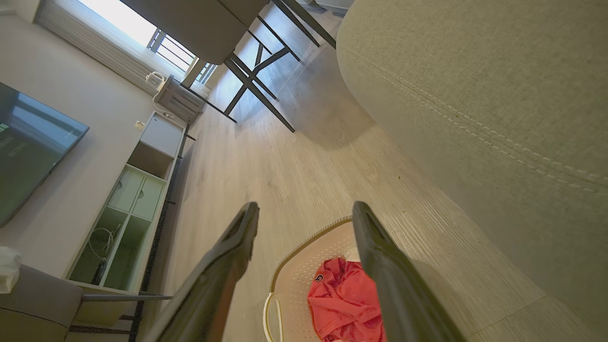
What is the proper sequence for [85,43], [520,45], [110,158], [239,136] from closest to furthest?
[520,45]
[239,136]
[110,158]
[85,43]

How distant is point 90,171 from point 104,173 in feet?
0.355

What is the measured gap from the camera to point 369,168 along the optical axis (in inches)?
27.47

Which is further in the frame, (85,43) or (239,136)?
(85,43)

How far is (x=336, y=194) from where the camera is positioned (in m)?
0.744

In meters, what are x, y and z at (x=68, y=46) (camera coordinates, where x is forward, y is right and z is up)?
(2.965, -3.131, 1.634)

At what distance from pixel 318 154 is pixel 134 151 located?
2114mm

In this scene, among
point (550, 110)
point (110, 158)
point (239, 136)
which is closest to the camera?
point (550, 110)

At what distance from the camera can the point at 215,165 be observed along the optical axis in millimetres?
1819

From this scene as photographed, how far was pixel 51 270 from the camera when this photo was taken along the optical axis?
1.418 m

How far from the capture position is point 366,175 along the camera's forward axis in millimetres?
693

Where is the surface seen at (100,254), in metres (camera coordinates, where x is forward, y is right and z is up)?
(1.595, -1.417, -0.602)

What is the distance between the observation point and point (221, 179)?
1.596 meters

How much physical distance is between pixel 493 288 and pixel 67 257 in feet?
7.568

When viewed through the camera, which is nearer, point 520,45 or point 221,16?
point 520,45

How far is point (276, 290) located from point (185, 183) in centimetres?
203.0

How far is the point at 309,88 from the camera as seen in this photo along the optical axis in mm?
1242

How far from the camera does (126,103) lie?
304.4 cm

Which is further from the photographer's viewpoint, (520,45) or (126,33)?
(126,33)

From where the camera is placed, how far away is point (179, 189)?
234.7cm

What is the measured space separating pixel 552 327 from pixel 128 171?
234.8 centimetres

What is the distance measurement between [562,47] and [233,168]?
1.499 metres

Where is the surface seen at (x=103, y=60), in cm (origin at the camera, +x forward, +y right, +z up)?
(306.4, -268.9, 146.2)
